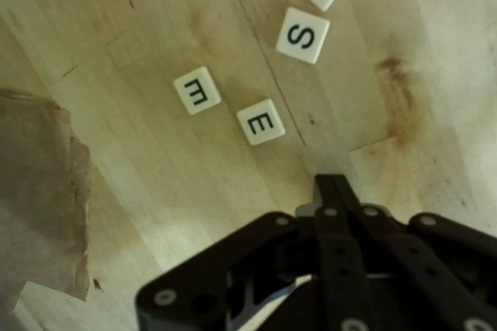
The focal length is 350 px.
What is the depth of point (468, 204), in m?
0.165
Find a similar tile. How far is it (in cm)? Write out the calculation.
Pixel: (197, 91)
Edges: (188, 72), (206, 108)
Size in pixels = √((206 − 188)² + (108 − 72)²) = 40 px
Real size ≈ 1.9 cm
Distance from the camera = focal length × real size / size in pixels = 350 × 1.9 / 40 = 16.6 cm
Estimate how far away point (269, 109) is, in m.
0.165
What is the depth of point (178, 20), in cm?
16.1
